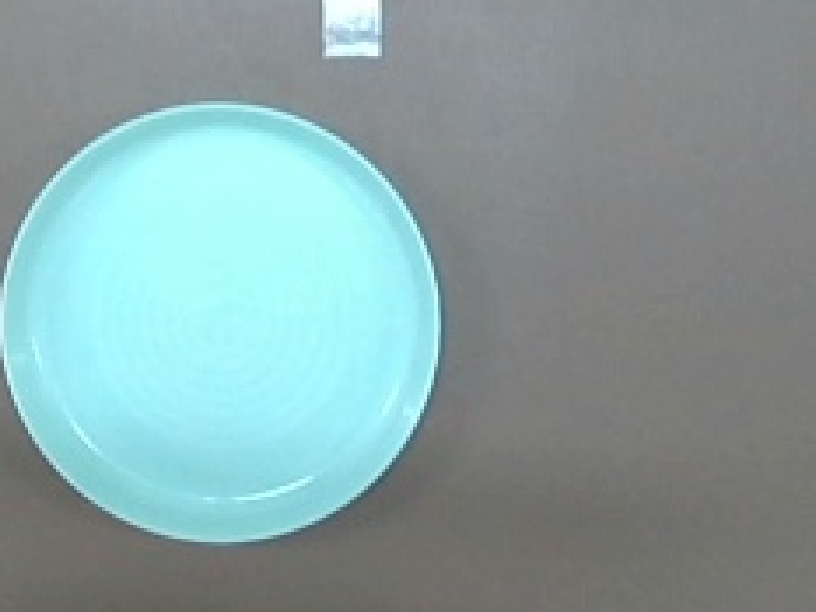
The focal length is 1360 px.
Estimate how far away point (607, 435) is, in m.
0.574
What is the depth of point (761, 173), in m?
0.562
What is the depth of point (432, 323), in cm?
56.2
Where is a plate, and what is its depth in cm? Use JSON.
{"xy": [222, 312], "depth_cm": 57.7}
